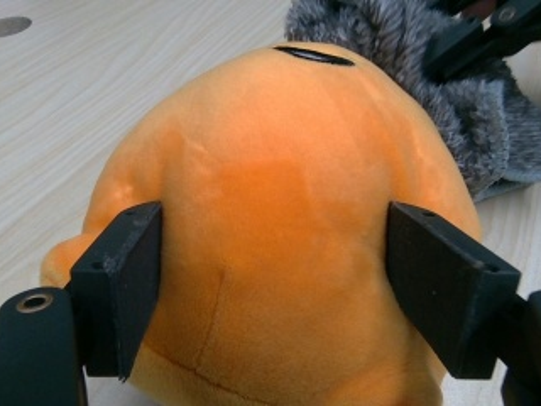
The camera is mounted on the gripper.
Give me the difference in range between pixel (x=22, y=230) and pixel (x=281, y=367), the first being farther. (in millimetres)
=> 99mm
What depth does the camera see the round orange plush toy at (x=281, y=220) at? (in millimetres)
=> 86mm
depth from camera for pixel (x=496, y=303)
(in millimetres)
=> 69mm
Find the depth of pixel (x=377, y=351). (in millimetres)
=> 87mm
